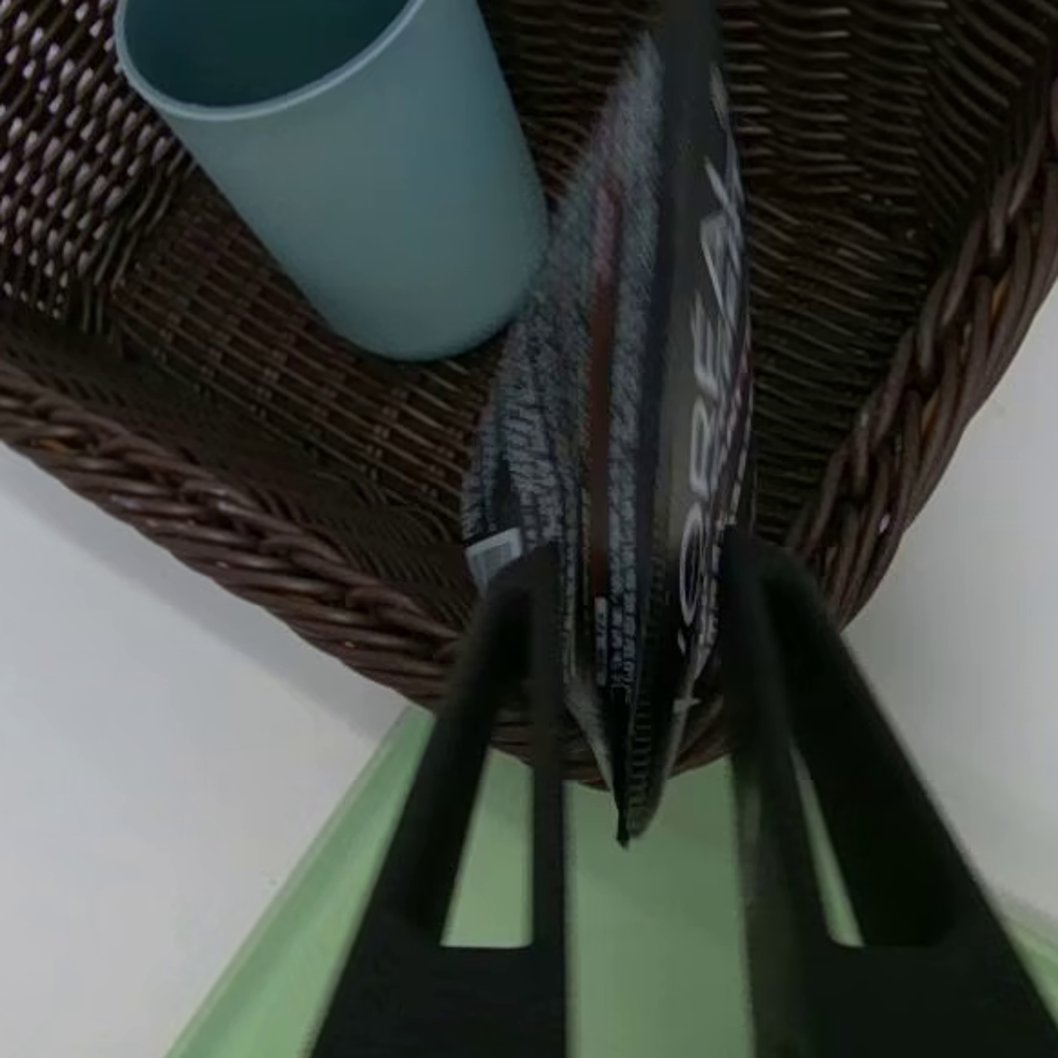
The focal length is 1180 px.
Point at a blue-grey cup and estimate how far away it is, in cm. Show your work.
Location: (402, 189)
Edge pixels: (218, 186), (504, 84)
Apparent span = sqrt((504 - 218)^2 + (186 - 84)^2) = 304 px
Real span: about 6.7 cm
Distance = focal length * real span / apparent span = 1180 * 6.7 / 304 = 26.0 cm
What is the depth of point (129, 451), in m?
0.234
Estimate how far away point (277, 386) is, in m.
0.341
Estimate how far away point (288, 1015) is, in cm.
28.3
